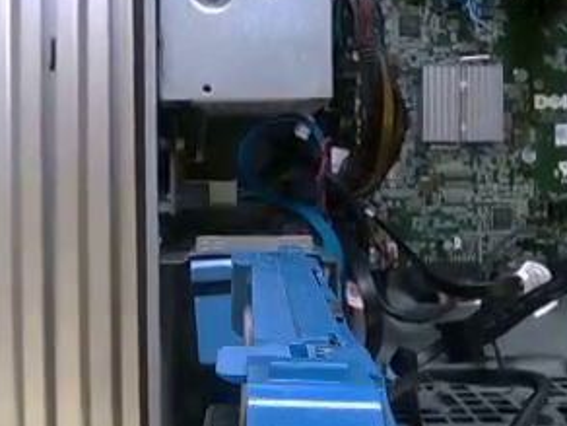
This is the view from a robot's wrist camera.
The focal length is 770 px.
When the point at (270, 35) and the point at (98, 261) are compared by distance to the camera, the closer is the point at (270, 35).
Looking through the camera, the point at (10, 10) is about 0.430 metres away.
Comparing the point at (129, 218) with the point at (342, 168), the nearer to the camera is the point at (342, 168).
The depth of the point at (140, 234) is 0.276 metres.
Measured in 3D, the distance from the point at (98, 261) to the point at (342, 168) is 0.160 metres.
